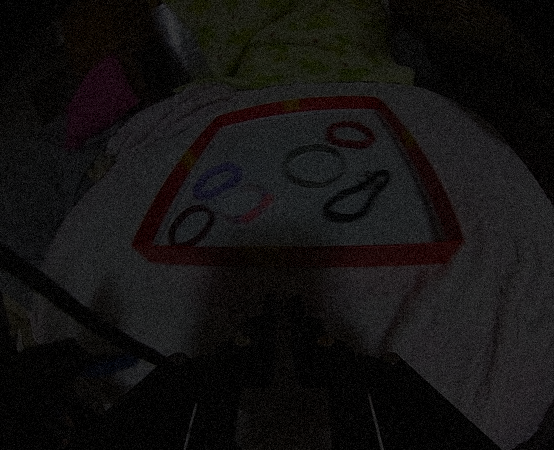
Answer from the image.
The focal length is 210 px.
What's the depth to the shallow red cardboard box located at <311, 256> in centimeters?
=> 13.1 centimeters.
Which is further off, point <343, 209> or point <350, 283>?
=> Point <343, 209>.
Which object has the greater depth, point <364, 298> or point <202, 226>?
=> Point <202, 226>.
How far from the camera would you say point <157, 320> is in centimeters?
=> 15.0 centimeters.
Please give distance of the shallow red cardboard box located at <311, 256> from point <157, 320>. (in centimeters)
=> 13.7 centimeters.
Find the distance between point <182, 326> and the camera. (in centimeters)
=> 14.3 centimeters.
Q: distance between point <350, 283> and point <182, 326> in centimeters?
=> 12.8 centimeters.
